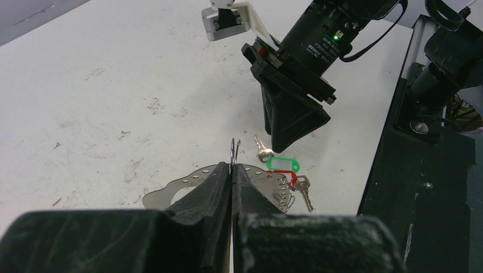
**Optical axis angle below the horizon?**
56°

